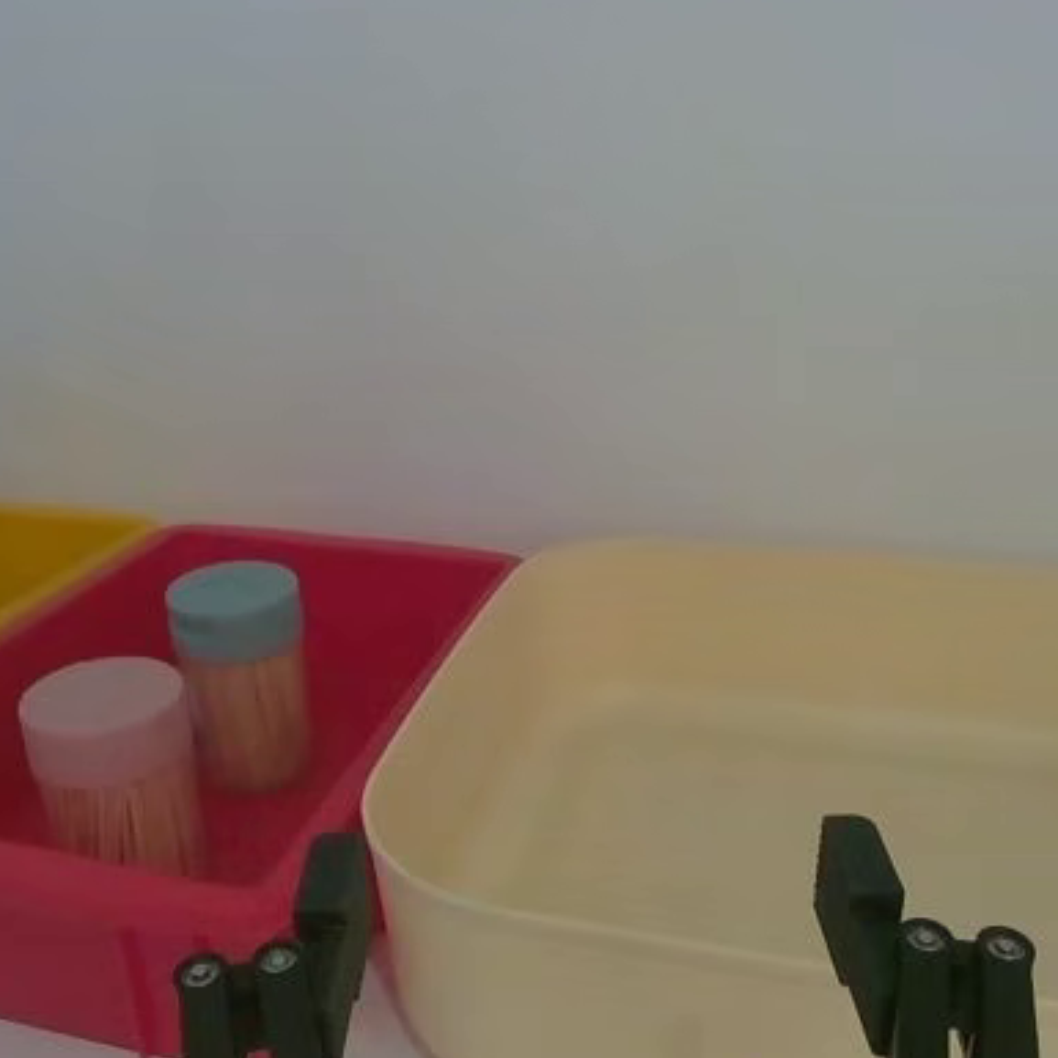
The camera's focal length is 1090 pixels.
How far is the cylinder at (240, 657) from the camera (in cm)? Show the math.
Real size ≈ 8.9 cm
Edge pixels: (229, 565), (257, 789)
Size in the image = √((257 - 229)² + (789 - 565)²) = 226 px
Depth = focal length × real size / size in the image = 1090 × 8.9 / 226 = 42.9 cm
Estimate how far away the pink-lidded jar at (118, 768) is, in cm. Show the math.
Real size ≈ 4.6 cm
Edge pixels: (37, 777), (193, 760)
Size in the image = √((193 - 37)² + (777 - 760)²) = 157 px
Depth = focal length × real size / size in the image = 1090 × 4.6 / 157 = 31.9 cm
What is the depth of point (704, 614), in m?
0.49
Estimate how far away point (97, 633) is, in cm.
45.6
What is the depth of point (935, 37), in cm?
43.1
